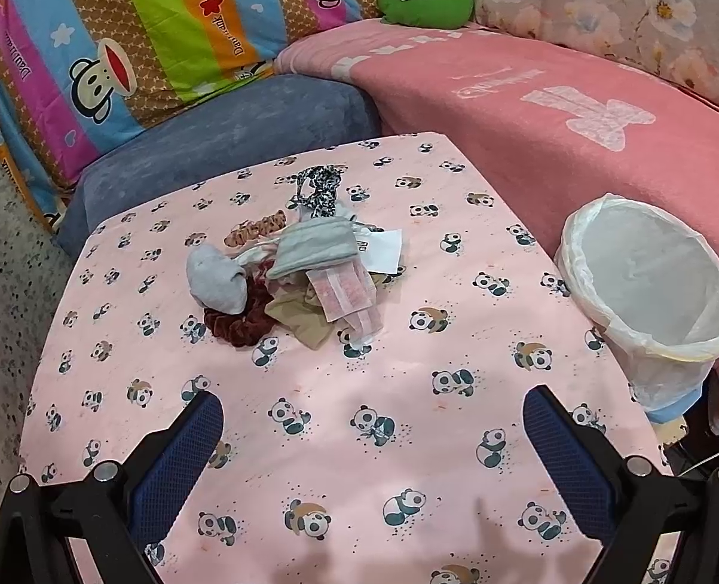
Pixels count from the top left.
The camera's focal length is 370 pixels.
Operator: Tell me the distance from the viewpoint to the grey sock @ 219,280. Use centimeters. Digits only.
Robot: 30.9
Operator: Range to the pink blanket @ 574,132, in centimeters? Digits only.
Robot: 45.4
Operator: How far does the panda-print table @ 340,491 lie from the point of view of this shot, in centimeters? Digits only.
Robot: 24.2
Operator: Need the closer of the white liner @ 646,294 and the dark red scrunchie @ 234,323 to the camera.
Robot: dark red scrunchie
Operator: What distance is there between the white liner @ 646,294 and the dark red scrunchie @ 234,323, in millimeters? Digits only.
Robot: 554
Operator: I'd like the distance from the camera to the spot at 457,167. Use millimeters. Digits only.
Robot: 491
